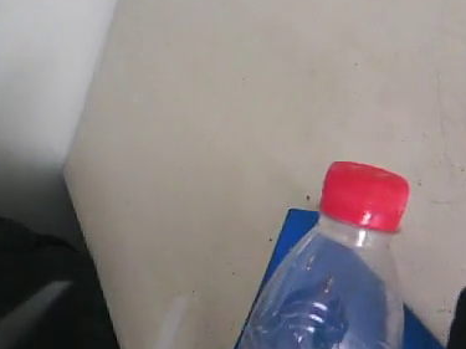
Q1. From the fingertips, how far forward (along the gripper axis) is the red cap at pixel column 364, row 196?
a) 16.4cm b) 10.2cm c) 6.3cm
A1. b

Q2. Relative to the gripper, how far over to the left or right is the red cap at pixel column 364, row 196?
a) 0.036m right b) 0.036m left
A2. a

